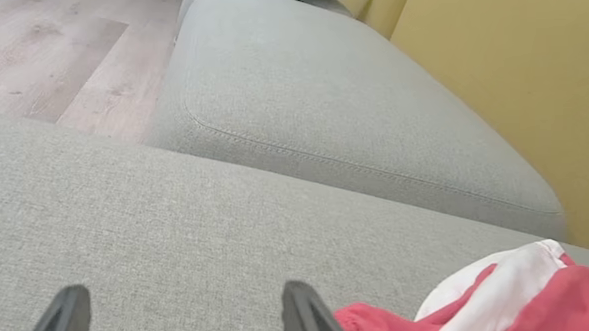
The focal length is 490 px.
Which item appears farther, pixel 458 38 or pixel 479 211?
pixel 458 38

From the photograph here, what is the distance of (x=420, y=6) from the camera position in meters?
1.524

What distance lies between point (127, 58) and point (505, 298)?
176.2 cm

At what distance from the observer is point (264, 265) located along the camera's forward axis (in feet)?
0.947

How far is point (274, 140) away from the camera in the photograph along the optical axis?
60.5cm

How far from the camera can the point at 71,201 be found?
0.941ft

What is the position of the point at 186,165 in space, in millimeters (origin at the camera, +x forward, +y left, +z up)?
(402, 88, 1)

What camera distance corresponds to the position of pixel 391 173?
63.8 cm

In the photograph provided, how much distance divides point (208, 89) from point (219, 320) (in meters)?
0.472

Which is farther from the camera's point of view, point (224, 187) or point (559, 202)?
point (559, 202)

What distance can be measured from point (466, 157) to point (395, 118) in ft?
0.340

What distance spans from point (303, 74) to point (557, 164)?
0.405 meters

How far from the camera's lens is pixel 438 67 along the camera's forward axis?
1298mm

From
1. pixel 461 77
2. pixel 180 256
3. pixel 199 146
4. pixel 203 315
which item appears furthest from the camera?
pixel 461 77

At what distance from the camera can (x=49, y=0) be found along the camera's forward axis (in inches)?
87.55

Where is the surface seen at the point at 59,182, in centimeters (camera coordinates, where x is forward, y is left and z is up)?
(30.3, 15.3, -0.8)

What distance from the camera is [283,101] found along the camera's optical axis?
2.195 ft

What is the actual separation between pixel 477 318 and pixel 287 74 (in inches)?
22.39

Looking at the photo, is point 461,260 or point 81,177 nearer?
point 81,177

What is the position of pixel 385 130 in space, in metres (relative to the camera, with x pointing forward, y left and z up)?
(0.690, -0.113, 0.042)

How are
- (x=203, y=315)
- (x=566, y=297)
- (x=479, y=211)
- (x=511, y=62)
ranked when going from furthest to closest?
1. (x=511, y=62)
2. (x=479, y=211)
3. (x=566, y=297)
4. (x=203, y=315)

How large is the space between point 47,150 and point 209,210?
13.5 cm

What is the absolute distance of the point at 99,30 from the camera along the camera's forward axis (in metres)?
2.021
